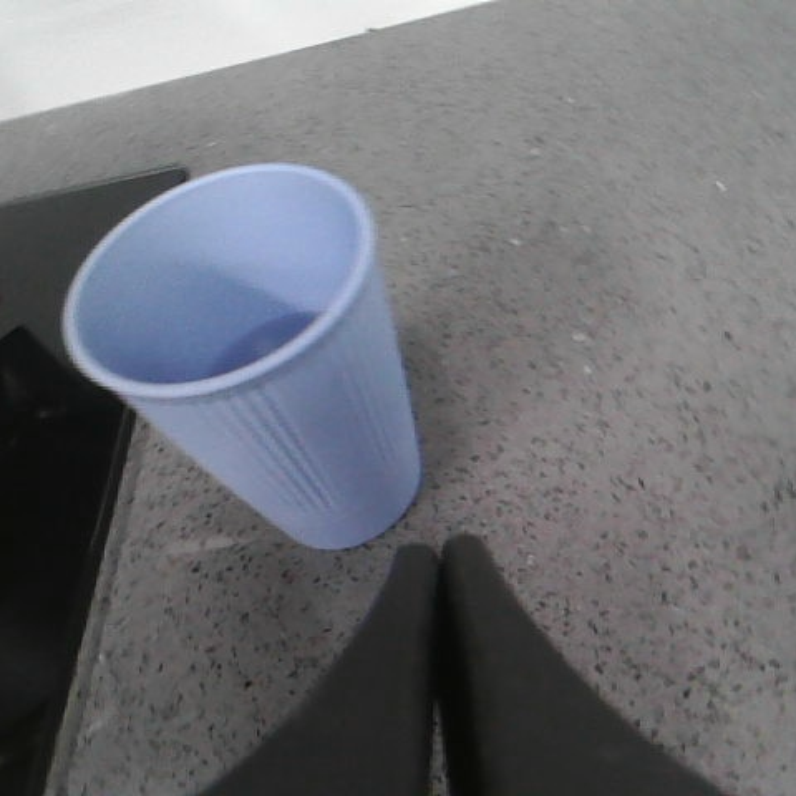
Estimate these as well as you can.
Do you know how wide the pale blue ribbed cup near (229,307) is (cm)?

10.6 centimetres

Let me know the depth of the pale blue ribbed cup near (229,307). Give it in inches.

10.2 inches

